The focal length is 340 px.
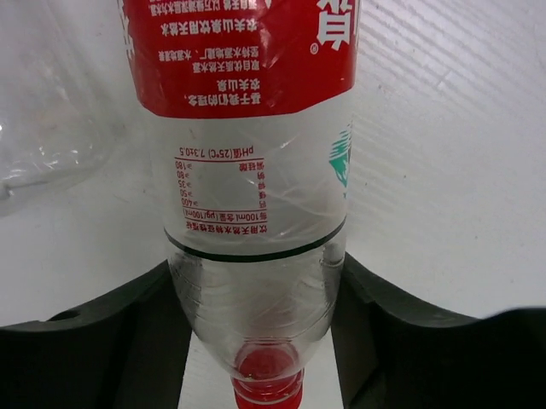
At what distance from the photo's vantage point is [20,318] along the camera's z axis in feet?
0.575

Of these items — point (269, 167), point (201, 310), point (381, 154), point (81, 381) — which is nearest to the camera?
point (81, 381)

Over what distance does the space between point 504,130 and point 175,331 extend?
148 mm

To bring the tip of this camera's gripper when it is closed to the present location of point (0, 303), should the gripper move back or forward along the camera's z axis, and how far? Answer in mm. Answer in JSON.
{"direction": "forward", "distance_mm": 23}

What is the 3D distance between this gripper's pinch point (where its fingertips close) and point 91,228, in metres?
0.081

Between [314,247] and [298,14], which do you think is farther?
[314,247]

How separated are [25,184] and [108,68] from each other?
6.6 cm

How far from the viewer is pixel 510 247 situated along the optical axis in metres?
0.157

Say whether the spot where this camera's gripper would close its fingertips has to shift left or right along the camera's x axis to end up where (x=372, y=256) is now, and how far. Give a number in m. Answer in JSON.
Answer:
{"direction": "right", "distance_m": 0.051}

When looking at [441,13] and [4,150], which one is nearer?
[441,13]

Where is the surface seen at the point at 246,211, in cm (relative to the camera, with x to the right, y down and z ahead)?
(-0.7, 0.1, 8.5)

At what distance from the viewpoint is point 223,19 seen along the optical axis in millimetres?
67

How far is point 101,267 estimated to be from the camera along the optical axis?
16.3cm

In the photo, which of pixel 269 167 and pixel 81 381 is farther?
pixel 269 167

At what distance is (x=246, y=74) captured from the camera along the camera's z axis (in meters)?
0.071

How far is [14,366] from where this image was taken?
1.85 inches

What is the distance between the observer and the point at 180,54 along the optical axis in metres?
0.071

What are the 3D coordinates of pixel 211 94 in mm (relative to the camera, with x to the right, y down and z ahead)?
(-14, -24, 73)

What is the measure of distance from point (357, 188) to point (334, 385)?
0.389ft

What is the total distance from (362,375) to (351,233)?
0.079 m

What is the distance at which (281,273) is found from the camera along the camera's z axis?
95 mm

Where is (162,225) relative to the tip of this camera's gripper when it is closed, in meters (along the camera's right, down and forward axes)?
(-0.046, -0.011, 0.006)

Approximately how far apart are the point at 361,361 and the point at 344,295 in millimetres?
22

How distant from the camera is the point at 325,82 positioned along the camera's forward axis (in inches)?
3.05

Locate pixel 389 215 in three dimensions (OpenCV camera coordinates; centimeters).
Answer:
(5.2, 0.4, 15.2)

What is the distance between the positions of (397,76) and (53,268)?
180 millimetres

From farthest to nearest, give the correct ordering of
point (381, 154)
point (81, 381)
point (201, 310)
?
1. point (381, 154)
2. point (201, 310)
3. point (81, 381)
